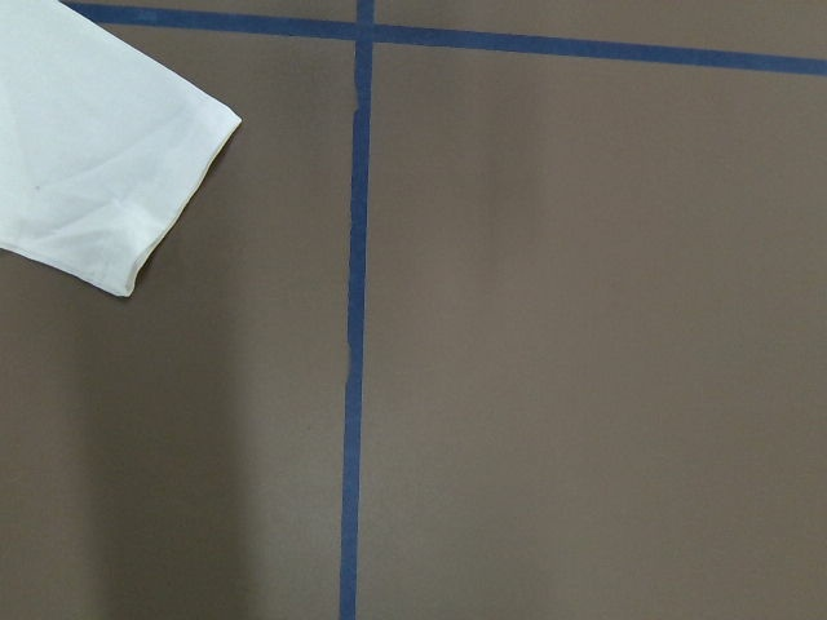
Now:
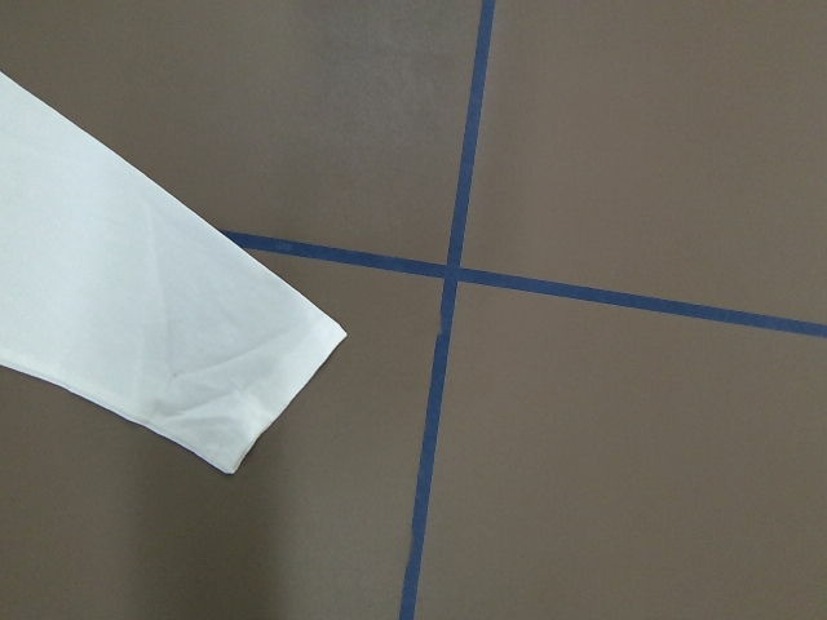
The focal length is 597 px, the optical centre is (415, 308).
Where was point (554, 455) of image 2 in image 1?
[508, 243]
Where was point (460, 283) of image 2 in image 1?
[376, 44]
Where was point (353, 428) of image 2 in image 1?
[264, 232]
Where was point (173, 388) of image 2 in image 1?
[39, 203]
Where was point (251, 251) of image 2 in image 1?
[107, 25]
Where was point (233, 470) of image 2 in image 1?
[127, 292]
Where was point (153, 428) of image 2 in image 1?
[22, 252]
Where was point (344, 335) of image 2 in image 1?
[237, 120]
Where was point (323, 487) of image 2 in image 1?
[238, 304]
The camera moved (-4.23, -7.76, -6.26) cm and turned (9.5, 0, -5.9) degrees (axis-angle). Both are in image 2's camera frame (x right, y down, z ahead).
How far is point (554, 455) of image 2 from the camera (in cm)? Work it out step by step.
Same point in image 1: (508, 243)
Lens distortion: small
Corrected for the turn = (508, 243) rotated by (-9.5, 0, 5.9) degrees = (509, 352)
Shift in y = 352 - 455 = -103 px
Pixels from centre = 352 - 308 = 44 px
Depth = (focal length · move down - pixels from centre · move ahead) / shift = (597 · (-7.76) - 44 · (-6.26)) / (-103) = (-4632.72 - (-275.44)) / (-103) = -4357.28 / (-103) = 42.3 cm
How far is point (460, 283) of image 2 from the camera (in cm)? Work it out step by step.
Same point in image 1: (376, 44)
Lens distortion: small
Corrected for the turn = (376, 44) rotated by (-9.5, 0, 5.9) degrees = (399, 153)
Shift in y = 153 - 283 = -130 px
Pixels from centre = 153 - 308 = -155 px
Depth = (focal length · move down - pixels from centre · move ahead) / shift = (597 · (-7.76) - (-155) · (-6.26)) / (-130) = (-4632.72 - 970.3) / (-130) = -5603.02 / (-130) = 43.1 cm
